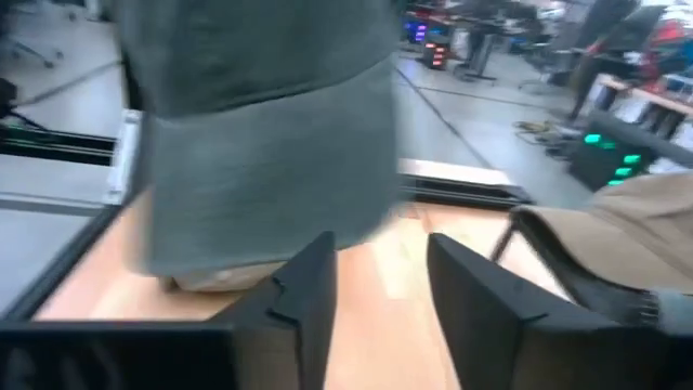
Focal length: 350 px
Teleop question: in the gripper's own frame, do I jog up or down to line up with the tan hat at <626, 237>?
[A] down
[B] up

A

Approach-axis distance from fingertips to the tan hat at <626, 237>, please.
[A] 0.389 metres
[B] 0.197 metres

B

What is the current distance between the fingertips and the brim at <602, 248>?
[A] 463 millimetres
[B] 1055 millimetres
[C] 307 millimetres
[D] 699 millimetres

C

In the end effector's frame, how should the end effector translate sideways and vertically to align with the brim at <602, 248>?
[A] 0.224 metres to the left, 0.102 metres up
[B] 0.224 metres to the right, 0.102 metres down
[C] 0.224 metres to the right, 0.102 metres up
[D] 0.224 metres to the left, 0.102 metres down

B

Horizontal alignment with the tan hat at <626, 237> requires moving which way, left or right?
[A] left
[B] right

B

